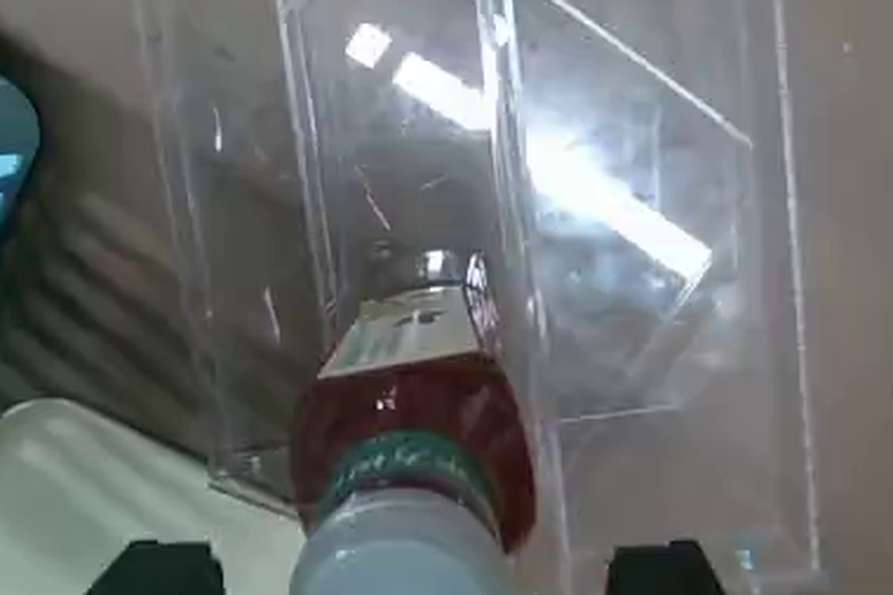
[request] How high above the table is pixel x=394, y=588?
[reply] About 27.7 centimetres.
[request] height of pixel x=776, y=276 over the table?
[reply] About 0.0 centimetres.
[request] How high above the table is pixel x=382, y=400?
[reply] About 20.8 centimetres.
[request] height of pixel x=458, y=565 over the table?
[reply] About 27.6 centimetres.
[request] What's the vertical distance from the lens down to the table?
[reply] About 42.8 centimetres.
